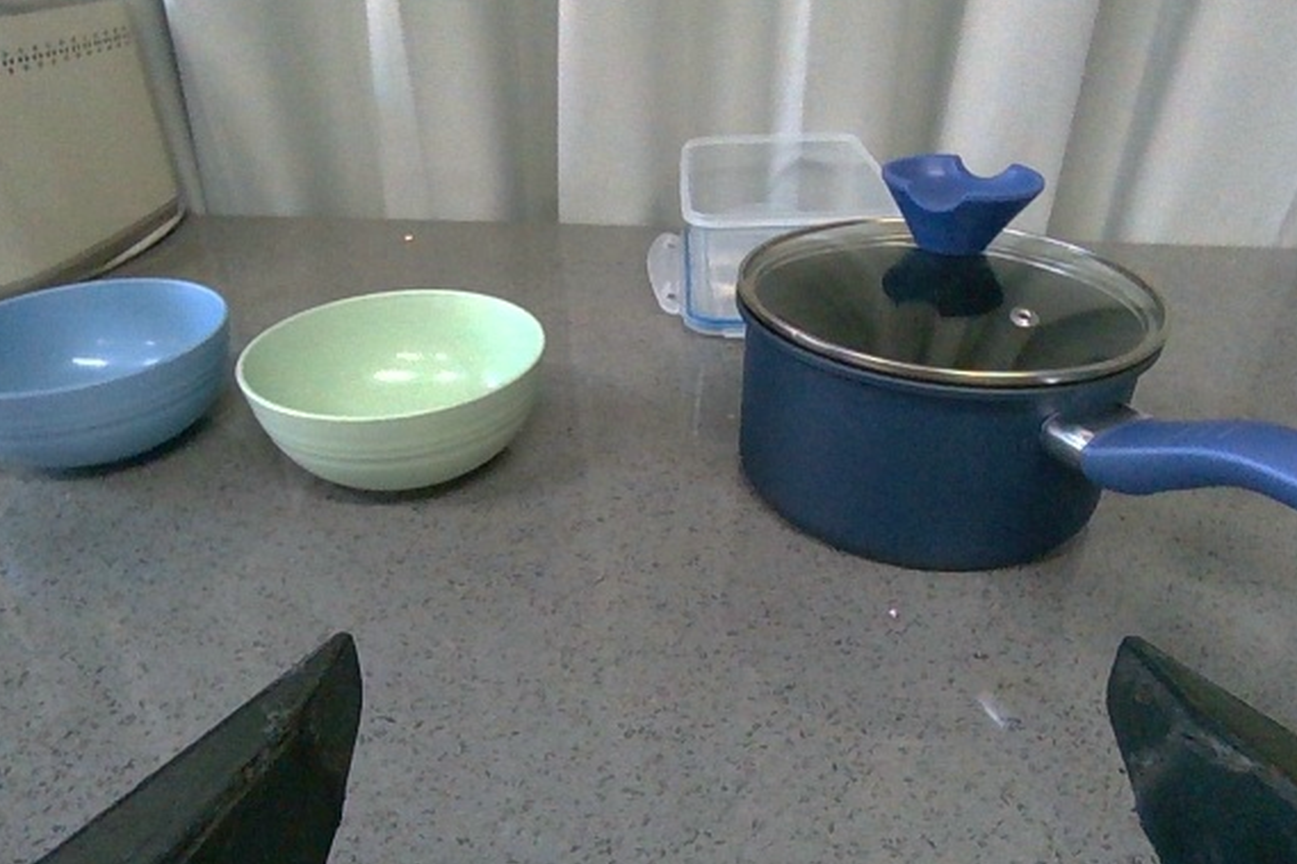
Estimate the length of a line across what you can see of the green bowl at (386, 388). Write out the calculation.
Physical size ≈ 12.7 cm
Opposite edges: (242, 389), (536, 389)
Size in the image = 536 − 242 = 294 px
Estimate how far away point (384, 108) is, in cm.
72.9
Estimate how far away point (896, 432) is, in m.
0.331
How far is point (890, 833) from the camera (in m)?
0.260
